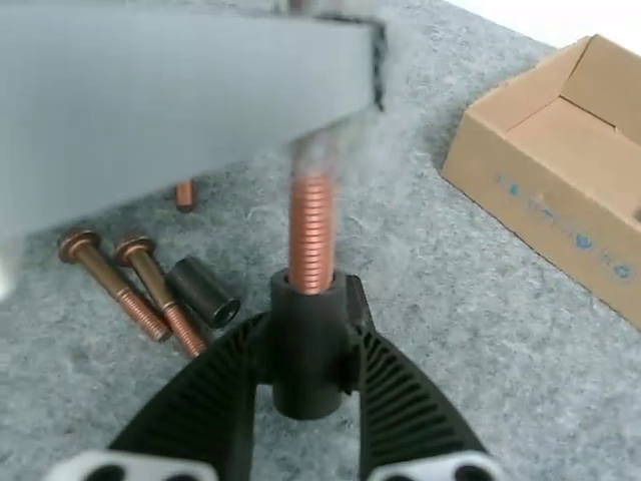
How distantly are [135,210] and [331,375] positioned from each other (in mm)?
181

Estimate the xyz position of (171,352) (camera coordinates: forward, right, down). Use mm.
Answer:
(205, -73, 51)

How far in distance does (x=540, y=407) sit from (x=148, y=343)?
17.9 centimetres

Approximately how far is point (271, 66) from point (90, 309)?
0.625 ft

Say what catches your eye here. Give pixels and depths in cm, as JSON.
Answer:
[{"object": "black sleeve", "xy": [303, 386], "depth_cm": 11.4}]

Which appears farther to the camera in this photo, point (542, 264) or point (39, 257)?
point (542, 264)

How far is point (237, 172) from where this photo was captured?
27.5cm

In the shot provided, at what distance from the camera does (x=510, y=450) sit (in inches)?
7.53

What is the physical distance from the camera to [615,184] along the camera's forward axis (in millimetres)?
299

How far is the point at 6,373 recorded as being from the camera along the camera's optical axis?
0.634ft

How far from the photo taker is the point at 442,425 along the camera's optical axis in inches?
3.37

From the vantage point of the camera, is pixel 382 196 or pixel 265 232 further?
pixel 382 196

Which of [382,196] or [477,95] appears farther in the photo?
[477,95]

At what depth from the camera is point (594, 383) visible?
0.700 feet

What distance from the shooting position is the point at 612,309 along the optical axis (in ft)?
0.79

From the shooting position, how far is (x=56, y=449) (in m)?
0.18

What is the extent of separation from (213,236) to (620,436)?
0.708 feet

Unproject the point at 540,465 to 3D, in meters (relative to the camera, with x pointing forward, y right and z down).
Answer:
(0.189, 0.087, 0.093)
